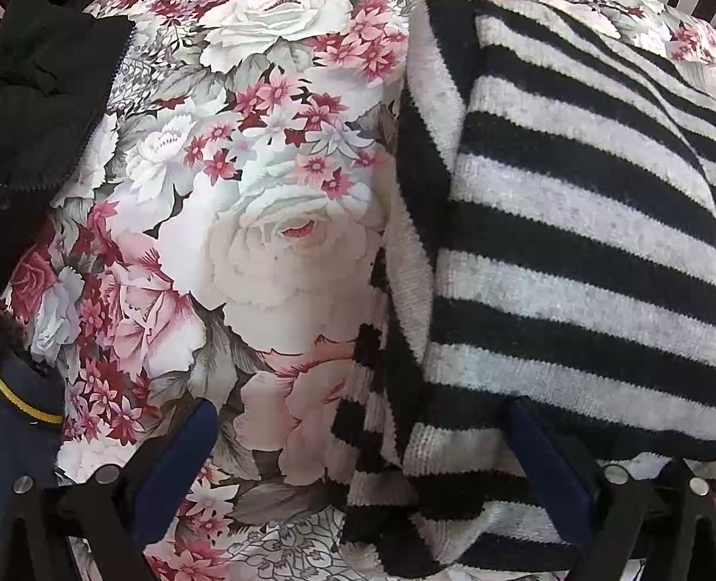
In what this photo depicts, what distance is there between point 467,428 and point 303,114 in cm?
15.9

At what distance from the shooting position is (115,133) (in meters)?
0.17

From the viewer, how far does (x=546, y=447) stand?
7.5 cm

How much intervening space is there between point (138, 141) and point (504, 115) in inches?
7.65

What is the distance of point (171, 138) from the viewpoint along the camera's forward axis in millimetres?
162

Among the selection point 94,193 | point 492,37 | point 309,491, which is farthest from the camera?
point 94,193

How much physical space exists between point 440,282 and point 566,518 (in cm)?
7.3

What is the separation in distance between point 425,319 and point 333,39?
0.18m

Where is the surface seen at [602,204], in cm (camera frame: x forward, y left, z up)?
(8.8, -7.8, 2.8)

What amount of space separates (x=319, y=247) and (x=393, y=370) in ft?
0.23

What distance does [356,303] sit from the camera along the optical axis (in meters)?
0.15

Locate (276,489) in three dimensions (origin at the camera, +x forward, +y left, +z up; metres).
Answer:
(0.133, 0.036, -0.088)

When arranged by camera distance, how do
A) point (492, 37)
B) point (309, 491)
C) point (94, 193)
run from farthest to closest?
point (94, 193), point (309, 491), point (492, 37)

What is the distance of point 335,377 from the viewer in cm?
14.2

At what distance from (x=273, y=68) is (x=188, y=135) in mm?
62

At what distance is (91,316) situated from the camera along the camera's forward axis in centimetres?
15.3

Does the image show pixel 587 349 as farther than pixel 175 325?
No

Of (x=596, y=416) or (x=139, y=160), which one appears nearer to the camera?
(x=596, y=416)

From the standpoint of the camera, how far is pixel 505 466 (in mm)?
94

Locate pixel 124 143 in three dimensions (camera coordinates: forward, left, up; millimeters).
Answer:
(164, 143, 92)

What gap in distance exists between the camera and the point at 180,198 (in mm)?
155

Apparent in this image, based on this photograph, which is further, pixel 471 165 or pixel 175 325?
pixel 175 325

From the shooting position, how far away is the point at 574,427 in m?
0.09
